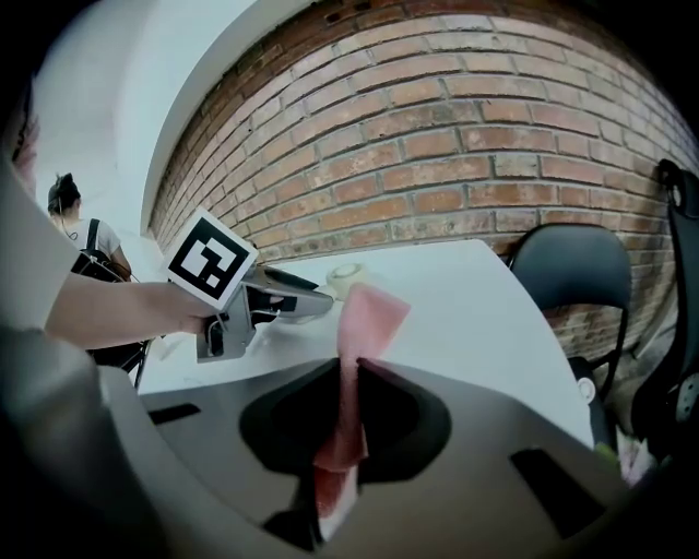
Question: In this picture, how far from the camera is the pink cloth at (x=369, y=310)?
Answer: In this image, the depth of the pink cloth at (x=369, y=310) is roughly 115 millimetres.

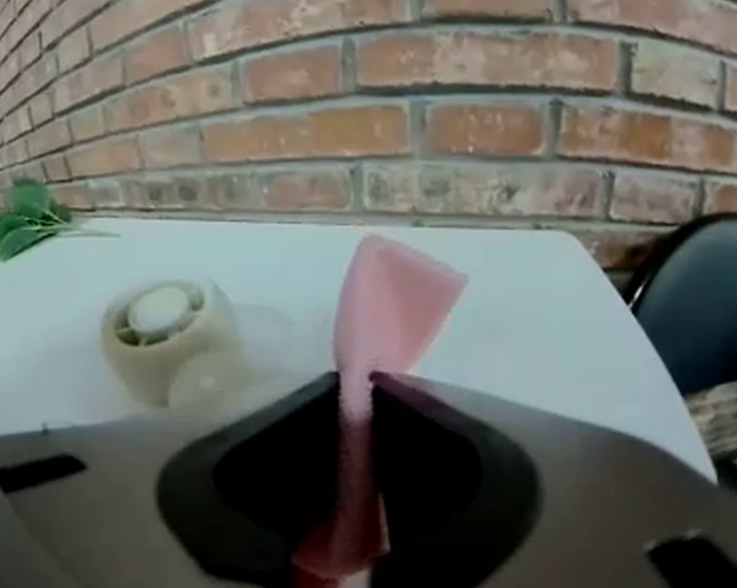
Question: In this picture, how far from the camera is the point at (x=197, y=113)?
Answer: In this image, the depth of the point at (x=197, y=113) is roughly 261 millimetres.

